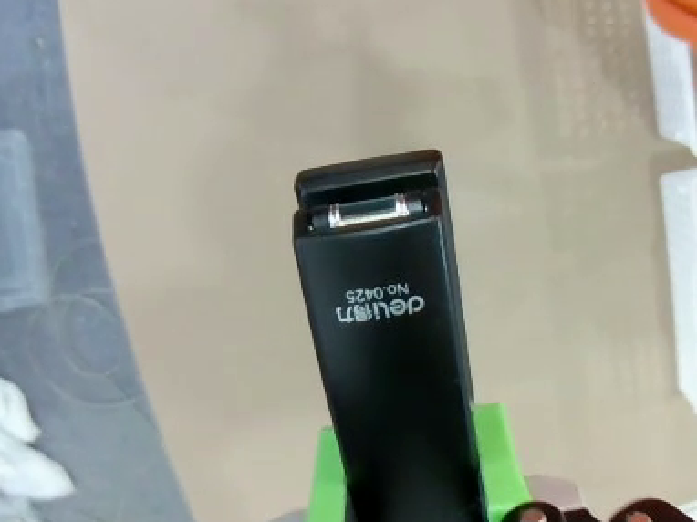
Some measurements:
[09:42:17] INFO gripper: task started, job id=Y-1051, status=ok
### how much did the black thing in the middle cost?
can't tell from the photo

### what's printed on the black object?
deli 得力 and no.0425, in white

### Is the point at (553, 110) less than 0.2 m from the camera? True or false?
False.

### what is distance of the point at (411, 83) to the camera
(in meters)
0.465 m.

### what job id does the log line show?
Y-1051

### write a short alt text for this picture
a black stapler held between green gripper fingers above a beige surface.

